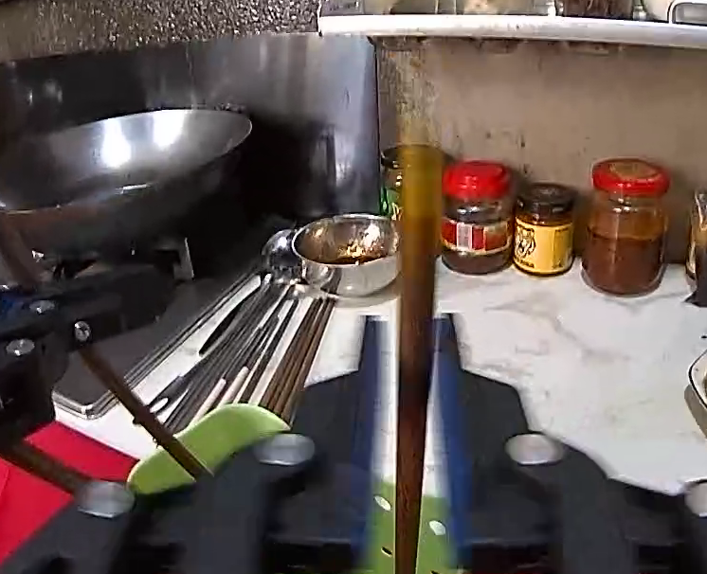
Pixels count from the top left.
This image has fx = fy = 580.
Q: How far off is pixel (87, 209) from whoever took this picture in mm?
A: Around 496 mm.
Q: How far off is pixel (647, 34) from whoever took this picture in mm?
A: Around 406 mm.
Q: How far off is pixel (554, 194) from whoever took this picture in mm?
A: Around 614 mm.
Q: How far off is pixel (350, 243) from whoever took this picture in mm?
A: Around 650 mm.
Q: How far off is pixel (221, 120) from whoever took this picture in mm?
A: Around 711 mm.
